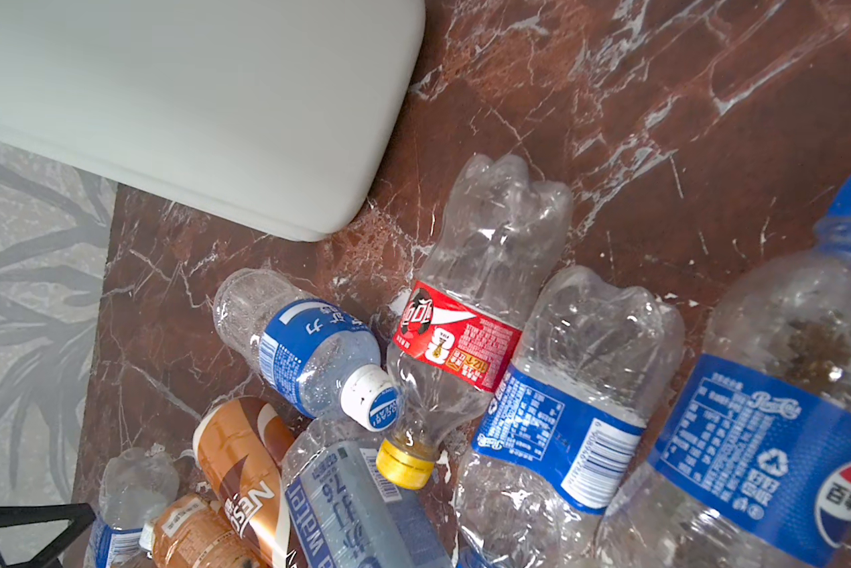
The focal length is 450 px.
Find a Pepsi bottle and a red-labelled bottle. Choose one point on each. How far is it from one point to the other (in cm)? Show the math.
Pepsi bottle: pixel (784, 437), depth ≈ 13.0 cm
Red-labelled bottle: pixel (463, 333), depth ≈ 20.7 cm
Offset in the image plane ≈ 9.3 cm
Depth offset = 20.7 - 13.0 = 7.7 cm
Total distance = sqrt(offset in the image plane^2 + depth offset^2) = sqrt(9.3^2 + 7.7^2) = 12.1 cm
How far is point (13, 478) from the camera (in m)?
0.598
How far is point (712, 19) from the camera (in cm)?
21.6
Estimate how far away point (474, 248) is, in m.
0.206
